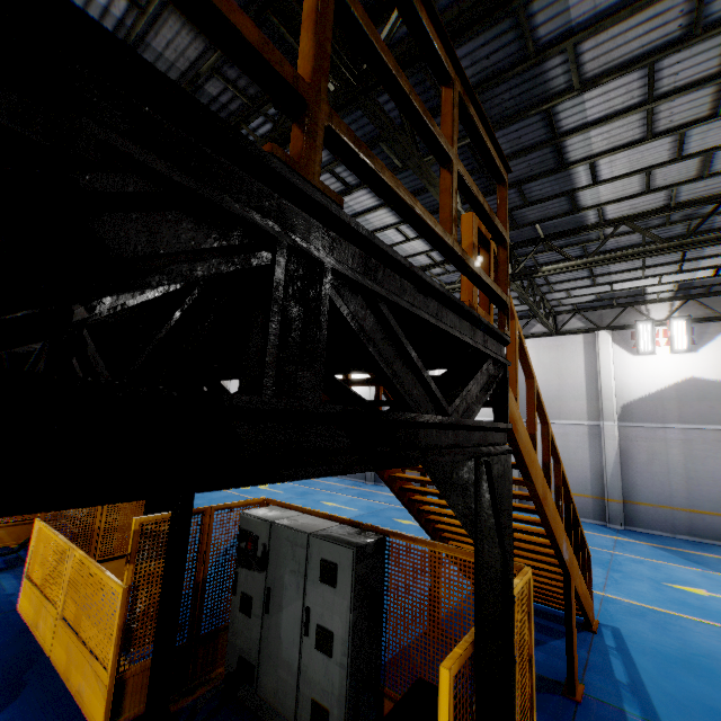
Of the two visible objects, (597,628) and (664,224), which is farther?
(664,224)

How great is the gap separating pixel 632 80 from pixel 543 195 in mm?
2962

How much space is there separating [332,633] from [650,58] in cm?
889

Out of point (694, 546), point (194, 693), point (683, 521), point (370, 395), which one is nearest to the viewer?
point (194, 693)

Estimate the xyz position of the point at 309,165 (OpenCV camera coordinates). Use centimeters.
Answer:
(-14, -55, 101)

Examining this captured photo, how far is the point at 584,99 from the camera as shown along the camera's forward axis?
243 inches

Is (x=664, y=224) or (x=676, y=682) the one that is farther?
(x=664, y=224)

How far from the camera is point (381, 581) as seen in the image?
427 centimetres

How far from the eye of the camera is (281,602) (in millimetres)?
4422

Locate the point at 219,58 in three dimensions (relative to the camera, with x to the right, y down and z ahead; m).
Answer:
(-2.24, -4.79, 5.71)

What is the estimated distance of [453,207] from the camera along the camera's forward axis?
6.09 feet

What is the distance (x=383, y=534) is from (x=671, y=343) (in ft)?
50.3

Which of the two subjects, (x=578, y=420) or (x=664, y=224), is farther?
(x=578, y=420)

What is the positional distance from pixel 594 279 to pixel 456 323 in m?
14.0

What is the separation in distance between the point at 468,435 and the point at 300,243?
1.41m

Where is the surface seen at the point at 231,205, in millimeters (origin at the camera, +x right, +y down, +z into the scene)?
(-287, -345, 803)

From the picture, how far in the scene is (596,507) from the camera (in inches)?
583

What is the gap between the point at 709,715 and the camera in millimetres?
4738

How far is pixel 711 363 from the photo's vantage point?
1344cm

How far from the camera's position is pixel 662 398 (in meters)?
14.1

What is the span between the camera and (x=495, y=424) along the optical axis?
7.14 feet

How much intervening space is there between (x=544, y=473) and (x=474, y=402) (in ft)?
10.6

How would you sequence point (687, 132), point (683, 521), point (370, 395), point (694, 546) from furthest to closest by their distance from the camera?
1. point (370, 395)
2. point (683, 521)
3. point (694, 546)
4. point (687, 132)
